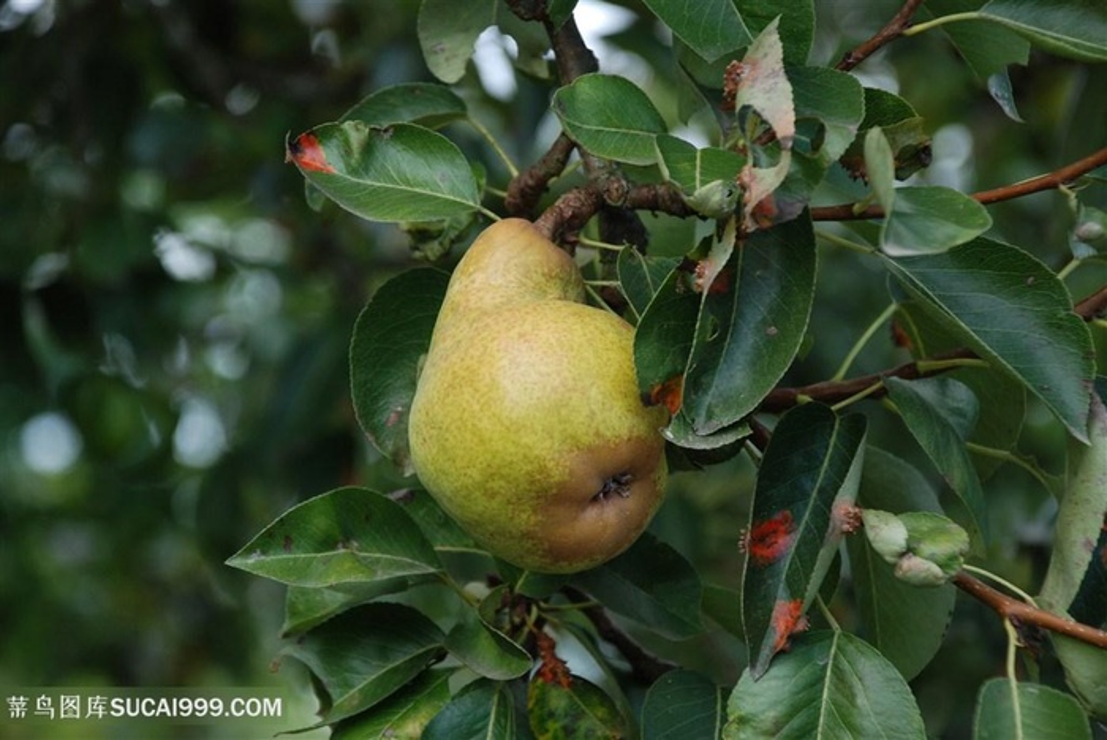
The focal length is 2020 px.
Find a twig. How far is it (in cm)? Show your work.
Pixel: (856, 383)
Endpoints: (758, 407), (974, 356)
Size in the image = sqrt((974 - 758)^2 + (407 - 356)^2) = 222 px
Actual size: about 6.1 cm
Distance = focal length * actual size / size in the image = 2020 * 6.1 / 222 = 55.5 cm
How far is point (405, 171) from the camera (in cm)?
55.3
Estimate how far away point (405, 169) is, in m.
0.553
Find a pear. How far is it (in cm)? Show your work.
Pixel: (535, 411)
Endpoints: (487, 228), (576, 570)
Size in the image = sqrt((576 - 487)^2 + (570 - 228)^2) = 353 px
Actual size: about 8.7 cm
Distance = focal length * actual size / size in the image = 2020 * 8.7 / 353 = 49.8 cm
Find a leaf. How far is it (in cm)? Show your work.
Pixel: (796, 521)
Endpoints: (755, 675), (827, 407)
Size in the image = sqrt((827 - 755)^2 + (675 - 407)^2) = 278 px
Actual size: about 7.0 cm
Distance = focal length * actual size / size in the image = 2020 * 7.0 / 278 = 50.9 cm
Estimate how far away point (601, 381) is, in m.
0.490
